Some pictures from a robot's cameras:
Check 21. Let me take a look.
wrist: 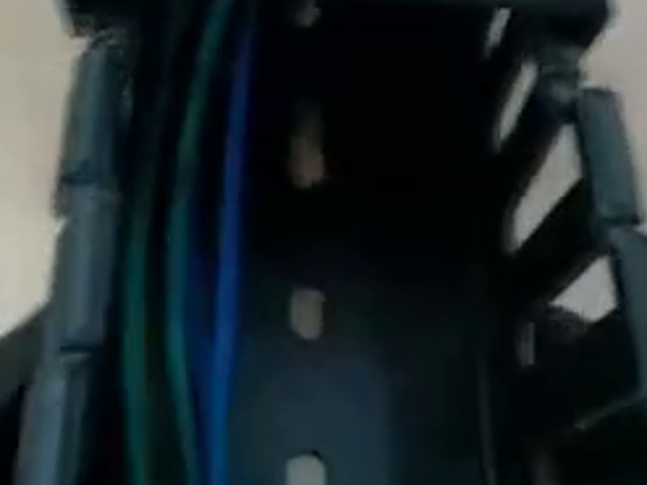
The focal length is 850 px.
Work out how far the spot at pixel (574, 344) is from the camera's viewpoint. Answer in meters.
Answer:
0.097
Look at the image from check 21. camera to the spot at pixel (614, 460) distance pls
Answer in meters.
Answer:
0.089
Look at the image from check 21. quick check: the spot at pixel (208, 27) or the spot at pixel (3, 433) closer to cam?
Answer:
spot at pixel (3, 433)
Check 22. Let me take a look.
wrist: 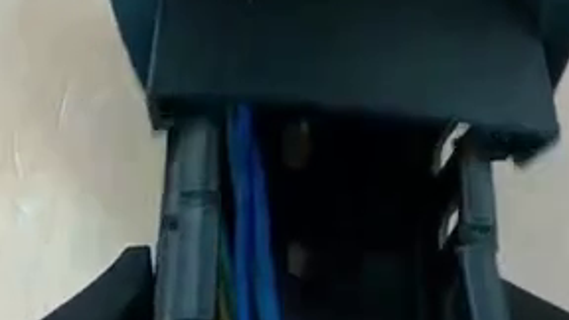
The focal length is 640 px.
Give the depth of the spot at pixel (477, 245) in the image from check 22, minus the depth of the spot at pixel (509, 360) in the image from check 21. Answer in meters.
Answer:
-0.027
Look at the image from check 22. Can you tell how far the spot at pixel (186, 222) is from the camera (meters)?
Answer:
0.070
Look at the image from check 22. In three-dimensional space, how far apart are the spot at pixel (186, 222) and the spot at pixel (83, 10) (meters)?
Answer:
0.065
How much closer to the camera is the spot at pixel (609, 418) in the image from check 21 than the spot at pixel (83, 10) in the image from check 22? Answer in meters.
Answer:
0.029
